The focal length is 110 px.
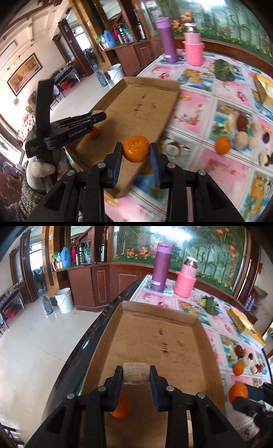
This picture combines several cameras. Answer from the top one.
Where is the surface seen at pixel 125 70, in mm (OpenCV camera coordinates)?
(-181, -844, 1729)

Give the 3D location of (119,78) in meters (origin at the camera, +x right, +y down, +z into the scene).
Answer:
(-0.288, -0.731, 1.867)

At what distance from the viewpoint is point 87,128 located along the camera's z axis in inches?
5.95

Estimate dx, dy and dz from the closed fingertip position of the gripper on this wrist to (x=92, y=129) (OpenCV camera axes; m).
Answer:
(-0.069, -0.017, 0.028)

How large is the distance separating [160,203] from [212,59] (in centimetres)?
56.7

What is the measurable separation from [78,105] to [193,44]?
2.35 meters

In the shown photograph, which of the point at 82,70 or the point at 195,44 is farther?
the point at 82,70

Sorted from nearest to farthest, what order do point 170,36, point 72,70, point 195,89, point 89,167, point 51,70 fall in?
point 89,167, point 195,89, point 170,36, point 72,70, point 51,70

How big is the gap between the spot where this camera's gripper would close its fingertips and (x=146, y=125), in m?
0.11

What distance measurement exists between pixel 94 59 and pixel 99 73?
2407 millimetres

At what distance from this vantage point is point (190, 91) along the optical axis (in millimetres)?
267

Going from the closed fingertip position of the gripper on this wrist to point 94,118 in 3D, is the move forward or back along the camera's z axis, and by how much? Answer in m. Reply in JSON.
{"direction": "forward", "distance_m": 0.064}

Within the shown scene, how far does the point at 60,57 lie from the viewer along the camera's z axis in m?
3.33

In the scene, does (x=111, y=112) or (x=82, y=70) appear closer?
(x=111, y=112)

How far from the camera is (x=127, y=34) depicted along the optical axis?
131.0cm

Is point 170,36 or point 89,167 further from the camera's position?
point 170,36

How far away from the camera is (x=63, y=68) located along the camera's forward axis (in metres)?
3.13

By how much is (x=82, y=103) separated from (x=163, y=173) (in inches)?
92.64

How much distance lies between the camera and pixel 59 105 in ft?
8.68

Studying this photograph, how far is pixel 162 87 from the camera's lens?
0.30 m

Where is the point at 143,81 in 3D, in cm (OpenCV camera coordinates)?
(2.7, -11.8, 32.3)

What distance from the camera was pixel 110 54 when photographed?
5.870ft

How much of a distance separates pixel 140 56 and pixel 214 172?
61.47 inches

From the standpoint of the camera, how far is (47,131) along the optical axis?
0.365 ft

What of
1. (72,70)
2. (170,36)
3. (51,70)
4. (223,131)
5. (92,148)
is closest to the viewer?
(223,131)

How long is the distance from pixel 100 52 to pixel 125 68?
678mm

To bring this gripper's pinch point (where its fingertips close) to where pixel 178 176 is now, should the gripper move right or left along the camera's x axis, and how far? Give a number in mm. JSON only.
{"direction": "right", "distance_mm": 31}
